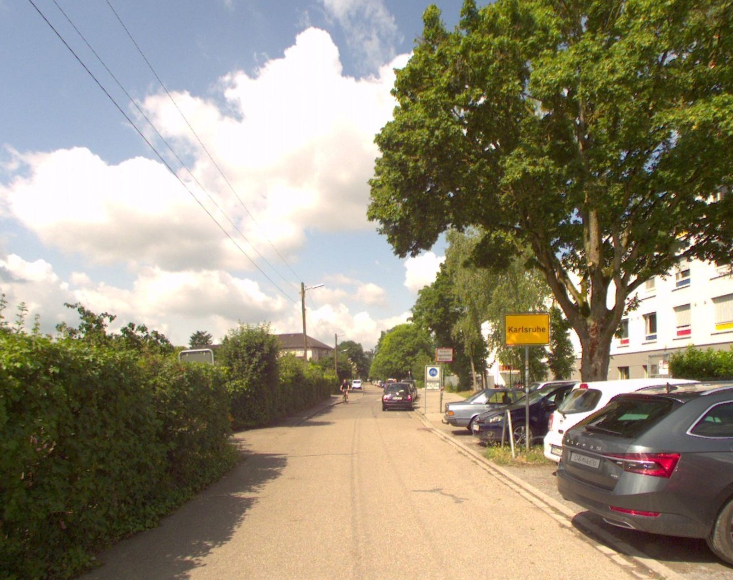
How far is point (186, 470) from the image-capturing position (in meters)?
6.92

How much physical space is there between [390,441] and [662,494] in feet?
32.2

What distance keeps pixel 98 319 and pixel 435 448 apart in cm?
845

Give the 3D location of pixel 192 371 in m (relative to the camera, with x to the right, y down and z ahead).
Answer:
(-2.54, 1.18, 7.62)

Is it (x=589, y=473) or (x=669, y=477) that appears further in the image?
(x=589, y=473)

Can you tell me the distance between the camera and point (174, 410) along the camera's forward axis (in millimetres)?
7262

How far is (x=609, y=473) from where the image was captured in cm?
433

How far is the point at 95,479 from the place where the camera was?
459cm

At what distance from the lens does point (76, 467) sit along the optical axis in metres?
4.38

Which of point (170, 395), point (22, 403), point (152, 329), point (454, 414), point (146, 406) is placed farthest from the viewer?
point (454, 414)

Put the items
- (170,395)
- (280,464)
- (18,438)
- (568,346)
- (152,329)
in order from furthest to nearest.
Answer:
(568,346), (152,329), (280,464), (170,395), (18,438)

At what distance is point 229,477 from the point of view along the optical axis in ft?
27.1

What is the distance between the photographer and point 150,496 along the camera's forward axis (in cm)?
608

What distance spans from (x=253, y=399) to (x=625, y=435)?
48.9ft

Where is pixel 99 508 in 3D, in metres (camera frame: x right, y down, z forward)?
(-2.52, 2.02, 4.71)

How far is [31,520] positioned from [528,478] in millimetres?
6758

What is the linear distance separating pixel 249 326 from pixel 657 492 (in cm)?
1565

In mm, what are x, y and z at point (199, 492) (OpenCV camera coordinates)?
(-2319, 2761, 6967)

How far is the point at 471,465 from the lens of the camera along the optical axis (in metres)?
9.67

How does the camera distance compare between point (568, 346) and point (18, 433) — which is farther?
point (568, 346)

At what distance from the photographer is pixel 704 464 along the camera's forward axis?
4.13m

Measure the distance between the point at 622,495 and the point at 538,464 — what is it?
541cm
